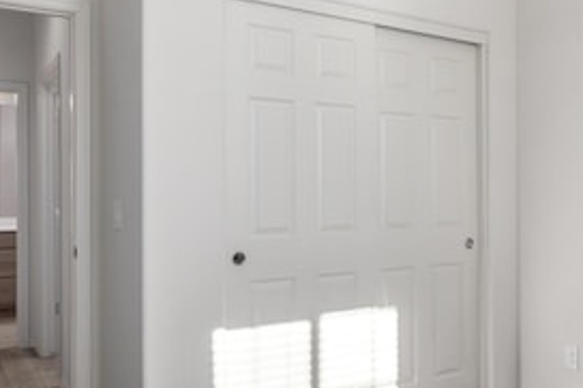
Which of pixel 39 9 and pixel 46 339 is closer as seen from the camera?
pixel 39 9

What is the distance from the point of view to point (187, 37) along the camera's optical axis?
2.75 metres

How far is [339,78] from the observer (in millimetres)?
3140

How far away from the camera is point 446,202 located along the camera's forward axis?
137 inches

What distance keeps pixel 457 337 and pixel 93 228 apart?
1.95 meters

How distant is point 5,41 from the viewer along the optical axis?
17.2ft

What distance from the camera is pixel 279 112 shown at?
118 inches

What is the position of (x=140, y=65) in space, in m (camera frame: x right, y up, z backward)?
(-0.57, 0.50, -2.70)

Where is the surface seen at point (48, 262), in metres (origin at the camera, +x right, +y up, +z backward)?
(-1.70, -0.49, -5.03)

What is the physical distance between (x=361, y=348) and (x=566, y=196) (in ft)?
4.32

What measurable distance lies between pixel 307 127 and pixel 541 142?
1.33 m

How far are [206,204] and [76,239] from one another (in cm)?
87

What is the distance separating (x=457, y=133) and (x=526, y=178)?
0.47m

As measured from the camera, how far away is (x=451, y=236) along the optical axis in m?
3.49

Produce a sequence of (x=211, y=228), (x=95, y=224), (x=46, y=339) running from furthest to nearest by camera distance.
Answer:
(x=46, y=339), (x=95, y=224), (x=211, y=228)

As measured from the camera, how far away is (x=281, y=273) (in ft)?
9.81

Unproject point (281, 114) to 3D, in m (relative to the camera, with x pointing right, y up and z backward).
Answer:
(-0.03, 0.36, -3.00)

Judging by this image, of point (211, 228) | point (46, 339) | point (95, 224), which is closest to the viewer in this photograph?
point (211, 228)

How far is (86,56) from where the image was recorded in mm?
3299

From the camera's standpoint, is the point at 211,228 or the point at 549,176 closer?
the point at 211,228

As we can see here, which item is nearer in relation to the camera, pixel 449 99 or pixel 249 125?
pixel 249 125

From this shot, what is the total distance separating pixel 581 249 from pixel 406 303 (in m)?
0.94

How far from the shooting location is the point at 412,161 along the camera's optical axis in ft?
11.1
